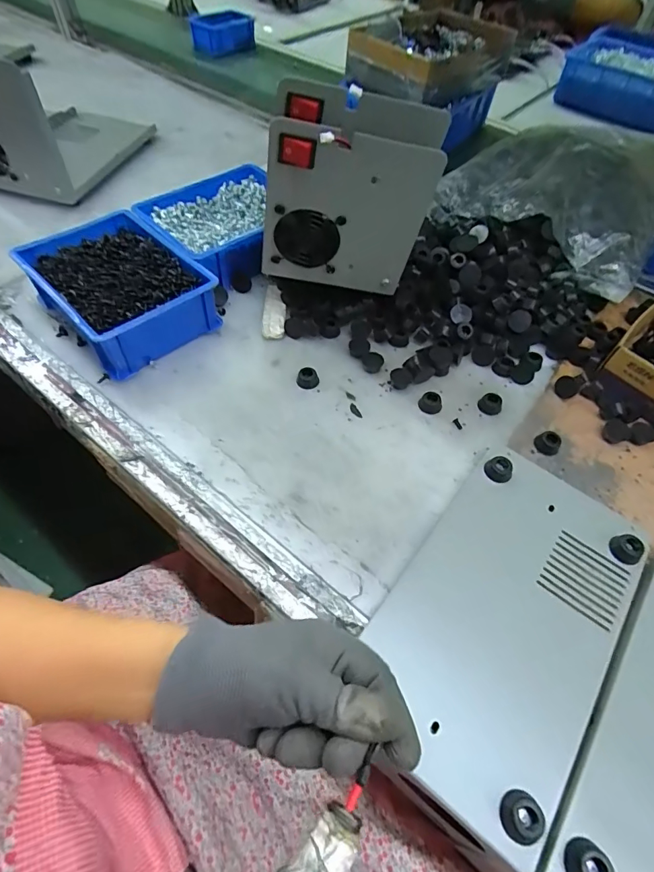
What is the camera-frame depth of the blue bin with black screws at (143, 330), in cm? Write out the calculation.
Edge pixels: (78, 226), (167, 355)
Physical size across the view ≈ 18.0 cm
Size in the image = √((167 − 78)² + (355 − 226)²) = 157 px
Focal length ≈ 440 px
Depth = focal length × physical size / size in the image = 440 × 18.0 / 157 = 50.4 cm
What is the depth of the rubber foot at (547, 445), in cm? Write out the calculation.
Edge pixels: (533, 443), (561, 443)
Physical size across the view ≈ 2.8 cm
Size in the image = 561 − 533 = 28 px
Depth = focal length × physical size / size in the image = 440 × 2.8 / 28 = 44.0 cm
